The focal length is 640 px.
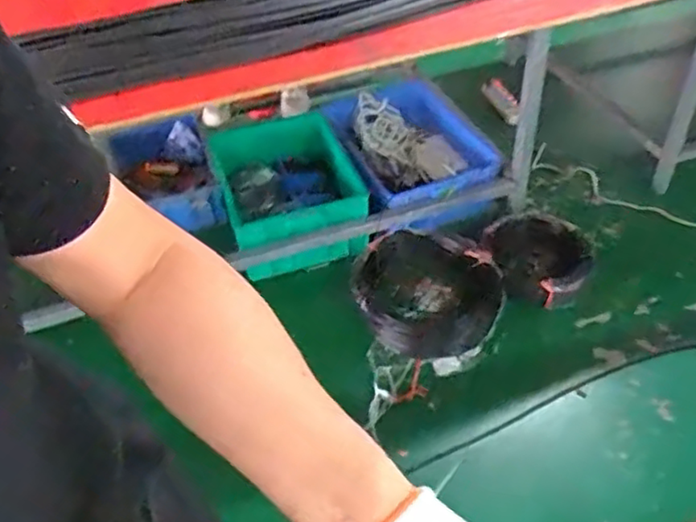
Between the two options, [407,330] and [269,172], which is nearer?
[407,330]

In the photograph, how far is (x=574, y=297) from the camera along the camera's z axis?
178.8 cm

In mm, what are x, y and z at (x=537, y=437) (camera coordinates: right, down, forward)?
(461, 431, 1562)

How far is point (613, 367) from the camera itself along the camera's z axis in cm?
164.7

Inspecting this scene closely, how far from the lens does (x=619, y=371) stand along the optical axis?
1653 millimetres

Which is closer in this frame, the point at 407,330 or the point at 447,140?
the point at 407,330

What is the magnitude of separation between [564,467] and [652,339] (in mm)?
456

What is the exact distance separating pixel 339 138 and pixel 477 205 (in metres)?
0.561

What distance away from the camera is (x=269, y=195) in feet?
6.995

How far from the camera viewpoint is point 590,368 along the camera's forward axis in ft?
5.438

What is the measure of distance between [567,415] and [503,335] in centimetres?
26.6

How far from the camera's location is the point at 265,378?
0.414m

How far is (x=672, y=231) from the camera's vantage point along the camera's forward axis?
1.973 metres

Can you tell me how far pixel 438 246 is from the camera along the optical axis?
1931 mm

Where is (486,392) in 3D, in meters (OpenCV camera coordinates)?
(0.372, 0.353, 1.724)

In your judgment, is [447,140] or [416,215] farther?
[447,140]

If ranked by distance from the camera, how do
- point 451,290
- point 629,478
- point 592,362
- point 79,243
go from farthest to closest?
1. point 451,290
2. point 592,362
3. point 629,478
4. point 79,243

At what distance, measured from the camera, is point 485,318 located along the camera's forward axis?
5.917 feet

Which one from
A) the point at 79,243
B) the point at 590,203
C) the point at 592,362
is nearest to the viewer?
the point at 79,243

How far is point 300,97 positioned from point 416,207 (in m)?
0.761

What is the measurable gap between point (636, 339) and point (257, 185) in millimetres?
1250

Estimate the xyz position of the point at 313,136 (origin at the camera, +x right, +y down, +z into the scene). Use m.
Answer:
(-0.120, -0.434, 2.231)

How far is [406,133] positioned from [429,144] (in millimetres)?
103
